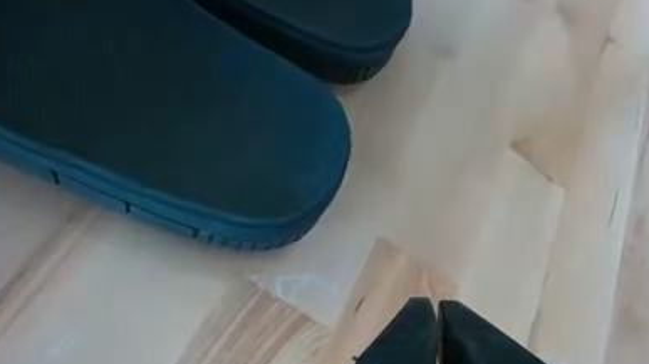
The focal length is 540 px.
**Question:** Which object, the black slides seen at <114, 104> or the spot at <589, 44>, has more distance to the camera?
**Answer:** spot at <589, 44>

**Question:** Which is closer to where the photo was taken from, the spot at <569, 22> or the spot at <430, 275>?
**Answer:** spot at <430, 275>

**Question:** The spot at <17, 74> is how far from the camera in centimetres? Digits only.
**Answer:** 18.7

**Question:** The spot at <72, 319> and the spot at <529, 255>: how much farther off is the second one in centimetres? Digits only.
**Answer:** 8.4

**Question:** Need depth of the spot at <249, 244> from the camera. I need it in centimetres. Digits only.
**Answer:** 20.1

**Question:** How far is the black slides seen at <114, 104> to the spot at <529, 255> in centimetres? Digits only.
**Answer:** 20.3

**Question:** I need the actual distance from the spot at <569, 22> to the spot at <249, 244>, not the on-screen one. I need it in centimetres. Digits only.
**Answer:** 29.9

